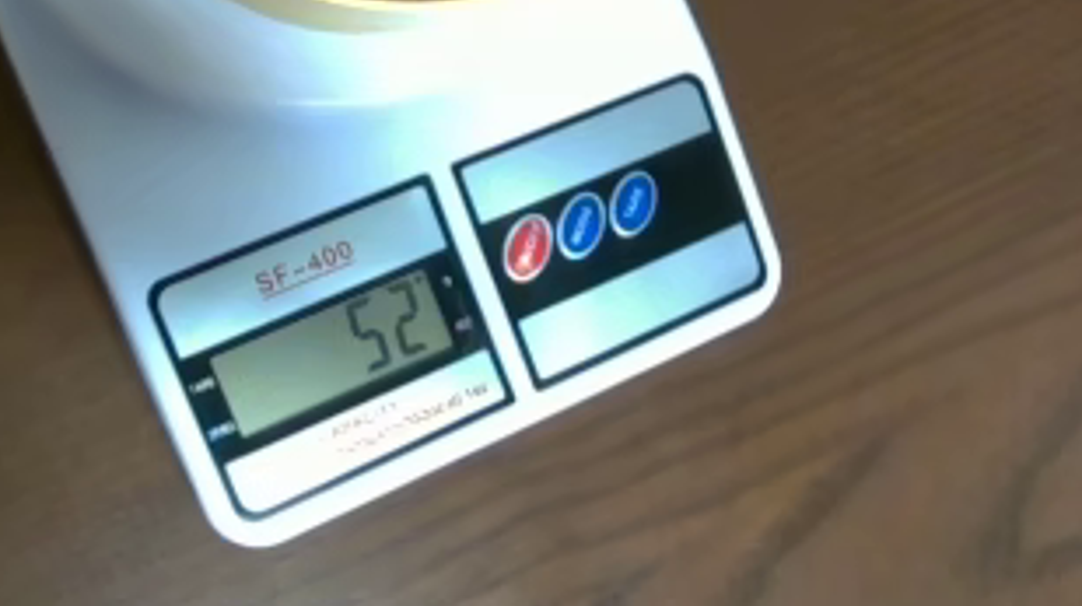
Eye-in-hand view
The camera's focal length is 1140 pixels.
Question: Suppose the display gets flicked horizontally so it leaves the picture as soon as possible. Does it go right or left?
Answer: Left.

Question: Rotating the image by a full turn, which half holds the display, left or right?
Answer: Left.

